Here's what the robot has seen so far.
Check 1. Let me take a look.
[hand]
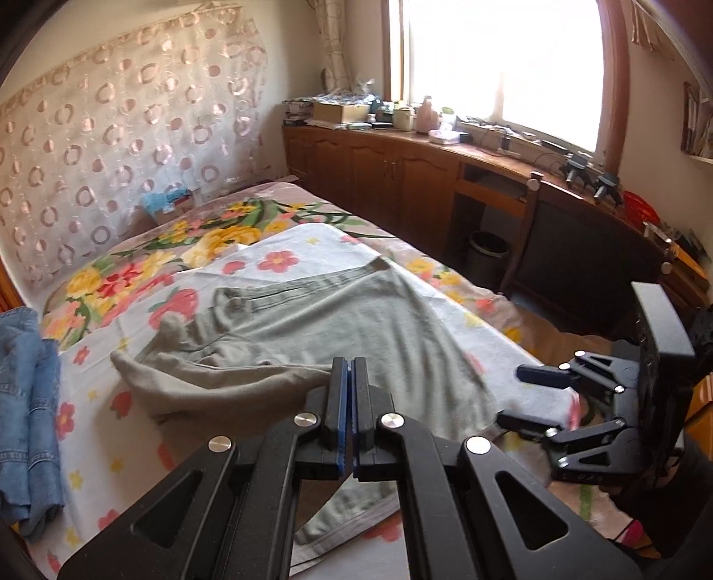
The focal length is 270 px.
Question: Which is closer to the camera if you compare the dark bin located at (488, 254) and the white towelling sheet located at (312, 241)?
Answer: The white towelling sheet

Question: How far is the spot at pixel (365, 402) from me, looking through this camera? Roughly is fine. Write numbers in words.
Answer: Nine centimetres

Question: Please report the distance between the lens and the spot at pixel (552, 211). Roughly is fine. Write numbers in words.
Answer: Fifty-four centimetres

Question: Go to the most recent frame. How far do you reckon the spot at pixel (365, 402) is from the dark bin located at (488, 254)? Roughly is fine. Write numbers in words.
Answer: One hundred forty-five centimetres

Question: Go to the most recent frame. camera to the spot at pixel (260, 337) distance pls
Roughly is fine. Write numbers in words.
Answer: Twenty-seven centimetres

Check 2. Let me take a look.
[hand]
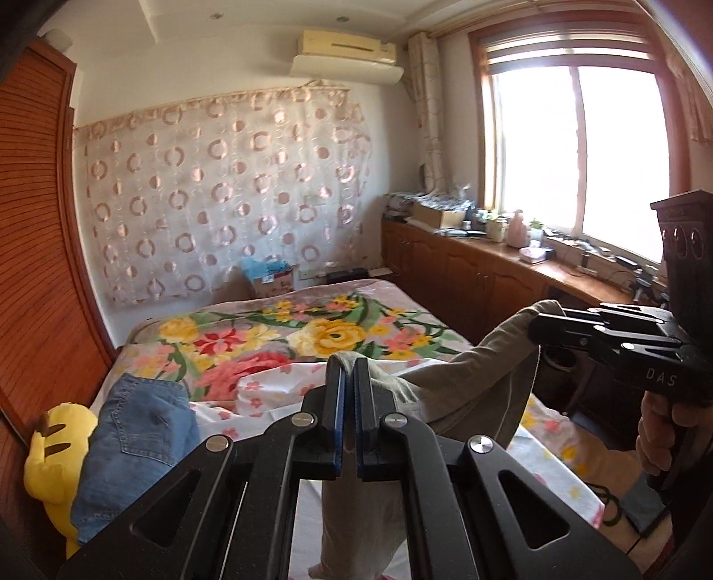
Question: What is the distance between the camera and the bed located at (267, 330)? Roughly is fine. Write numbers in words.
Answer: One hundred thirteen centimetres

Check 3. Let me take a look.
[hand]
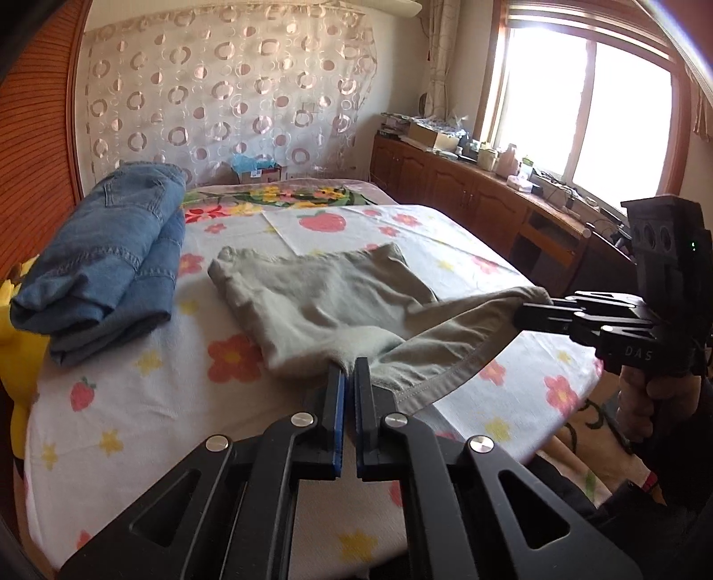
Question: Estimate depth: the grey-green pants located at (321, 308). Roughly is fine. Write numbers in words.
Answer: Twenty-five centimetres

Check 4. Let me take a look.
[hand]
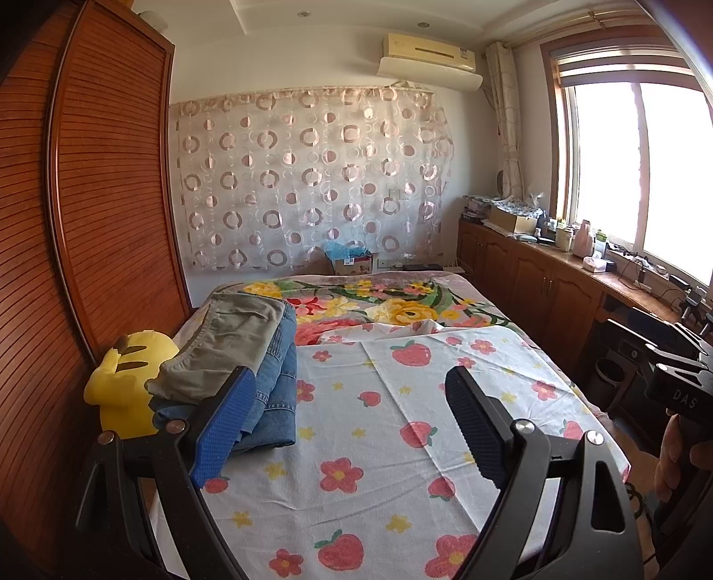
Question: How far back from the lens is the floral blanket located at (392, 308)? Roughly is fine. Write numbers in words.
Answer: One hundred twenty-two centimetres

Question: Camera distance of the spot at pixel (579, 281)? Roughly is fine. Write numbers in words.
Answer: One hundred eleven centimetres

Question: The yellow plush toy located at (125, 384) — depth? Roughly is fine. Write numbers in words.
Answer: Forty-one centimetres

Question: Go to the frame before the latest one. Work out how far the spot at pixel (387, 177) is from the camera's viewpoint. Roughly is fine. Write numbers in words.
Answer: Two hundred five centimetres

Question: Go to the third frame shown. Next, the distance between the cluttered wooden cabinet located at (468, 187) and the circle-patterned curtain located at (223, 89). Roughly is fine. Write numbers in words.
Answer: One hundred seventy-four centimetres

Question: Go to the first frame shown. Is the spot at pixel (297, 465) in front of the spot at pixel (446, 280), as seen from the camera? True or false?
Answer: True

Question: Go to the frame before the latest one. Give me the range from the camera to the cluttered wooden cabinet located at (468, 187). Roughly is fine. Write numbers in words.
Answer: One hundred forty-four centimetres

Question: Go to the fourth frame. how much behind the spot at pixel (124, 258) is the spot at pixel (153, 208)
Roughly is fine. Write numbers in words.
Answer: Eighteen centimetres

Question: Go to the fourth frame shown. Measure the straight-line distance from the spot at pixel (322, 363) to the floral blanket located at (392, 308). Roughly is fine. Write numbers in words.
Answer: Seventy-nine centimetres

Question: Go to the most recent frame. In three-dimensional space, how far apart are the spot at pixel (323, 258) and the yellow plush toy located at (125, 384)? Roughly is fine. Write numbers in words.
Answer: One hundred eighty-five centimetres

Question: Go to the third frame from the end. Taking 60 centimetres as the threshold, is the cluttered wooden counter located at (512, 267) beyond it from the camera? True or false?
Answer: True

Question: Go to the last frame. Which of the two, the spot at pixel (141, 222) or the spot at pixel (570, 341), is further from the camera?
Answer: The spot at pixel (570, 341)

